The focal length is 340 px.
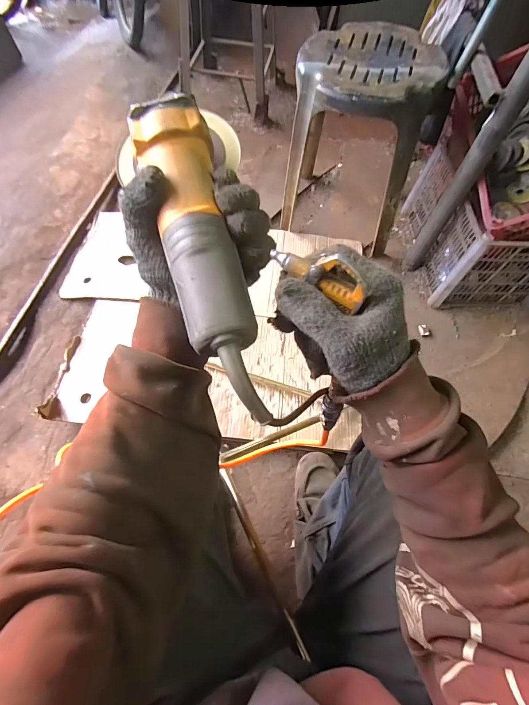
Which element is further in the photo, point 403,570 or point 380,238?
point 380,238

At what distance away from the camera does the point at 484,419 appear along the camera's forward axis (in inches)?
31.13

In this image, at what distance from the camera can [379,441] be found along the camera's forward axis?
0.286 m

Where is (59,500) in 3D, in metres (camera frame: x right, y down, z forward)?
(-0.149, 0.108, 0.247)

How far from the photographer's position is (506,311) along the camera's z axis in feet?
3.103

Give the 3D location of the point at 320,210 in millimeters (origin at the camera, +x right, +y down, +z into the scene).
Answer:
(180, -461, 1104)

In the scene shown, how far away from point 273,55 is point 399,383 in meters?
1.528

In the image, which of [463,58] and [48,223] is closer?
[463,58]

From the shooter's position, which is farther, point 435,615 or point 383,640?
point 383,640

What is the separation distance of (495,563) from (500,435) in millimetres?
637

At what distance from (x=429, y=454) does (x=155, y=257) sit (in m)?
0.272

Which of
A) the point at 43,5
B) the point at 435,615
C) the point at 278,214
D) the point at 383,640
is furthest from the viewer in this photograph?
the point at 43,5

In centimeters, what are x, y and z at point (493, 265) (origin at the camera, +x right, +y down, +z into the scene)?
(56.2, -21.3, 83.5)

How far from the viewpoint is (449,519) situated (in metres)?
0.254

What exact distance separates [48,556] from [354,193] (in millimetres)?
1184

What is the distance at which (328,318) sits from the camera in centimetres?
24.5

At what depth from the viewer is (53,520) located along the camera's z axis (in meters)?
0.241

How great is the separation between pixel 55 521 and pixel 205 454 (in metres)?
0.130

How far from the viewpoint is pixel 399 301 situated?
25.4 cm

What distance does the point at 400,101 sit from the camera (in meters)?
0.671

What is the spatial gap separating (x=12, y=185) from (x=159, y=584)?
135.9 cm

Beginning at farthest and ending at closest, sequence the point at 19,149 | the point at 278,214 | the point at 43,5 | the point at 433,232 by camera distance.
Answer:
the point at 43,5
the point at 19,149
the point at 278,214
the point at 433,232

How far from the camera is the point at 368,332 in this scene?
0.801 ft
